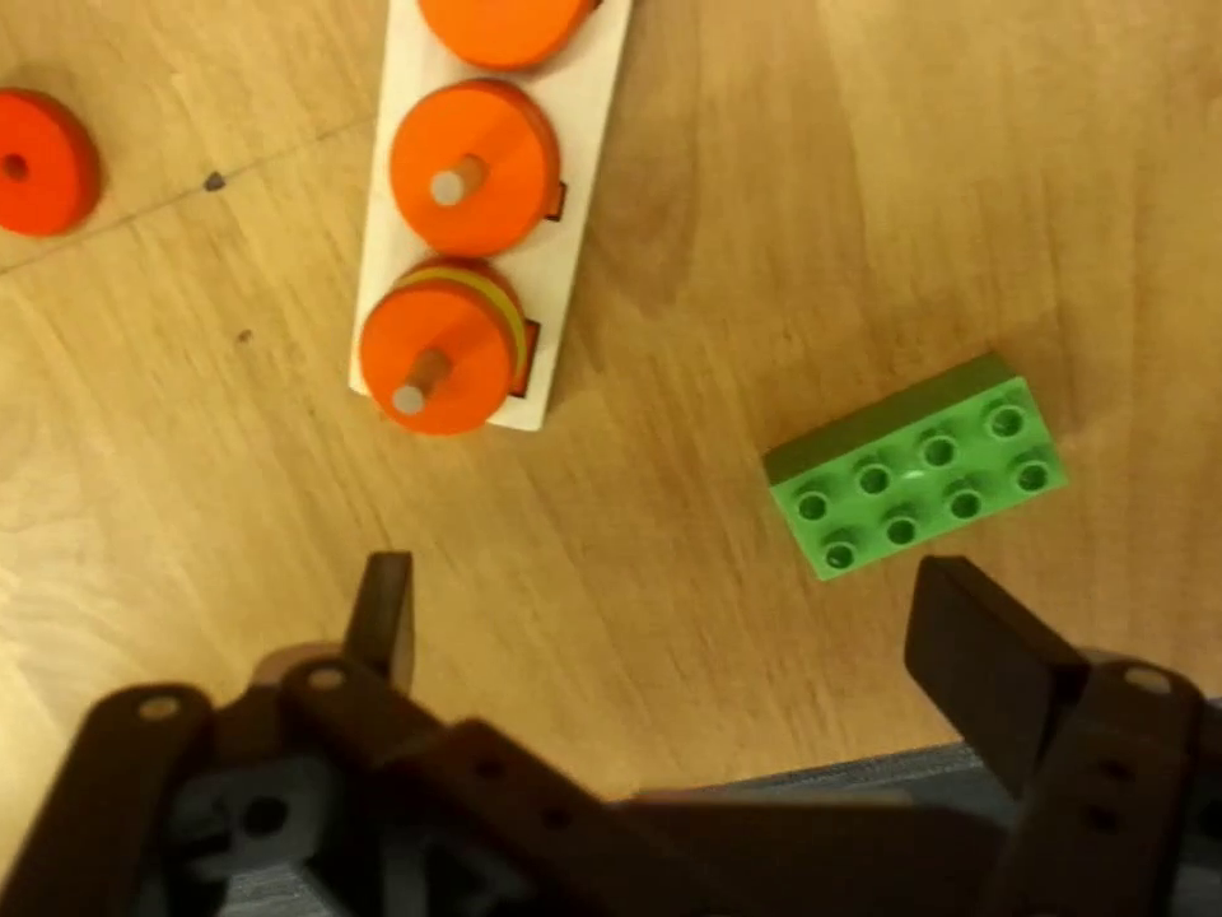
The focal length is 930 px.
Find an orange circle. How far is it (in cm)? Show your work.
Pixel: (24, 150)
Endpoints: (25, 91), (25, 234)
Size in the image = 234 - 91 = 143 px
True size: about 3.6 cm
Distance = focal length * true size / size in the image = 930 * 3.6 / 143 = 23.4 cm
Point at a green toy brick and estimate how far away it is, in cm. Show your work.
Pixel: (936, 456)
Endpoints: (884, 400), (940, 534)
Size in the image = sqrt((940 - 884)^2 + (534 - 400)^2) = 145 px
True size: about 3.6 cm
Distance = focal length * true size / size in the image = 930 * 3.6 / 145 = 23.1 cm
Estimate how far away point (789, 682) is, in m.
0.284
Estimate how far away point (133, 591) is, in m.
0.308
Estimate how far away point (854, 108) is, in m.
0.217
